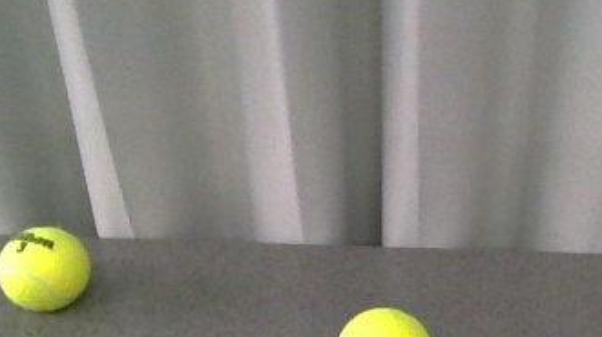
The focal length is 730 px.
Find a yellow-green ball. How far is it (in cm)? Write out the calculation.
Location: (44, 266)
Edges: (43, 228), (43, 310)
Span in the image = 310 - 228 = 82 px
True span: about 6.7 cm
Distance from the camera = focal length * true span / span in the image = 730 * 6.7 / 82 = 59.6 cm
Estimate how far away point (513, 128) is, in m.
0.67
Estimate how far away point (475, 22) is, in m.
0.60
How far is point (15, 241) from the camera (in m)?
0.58
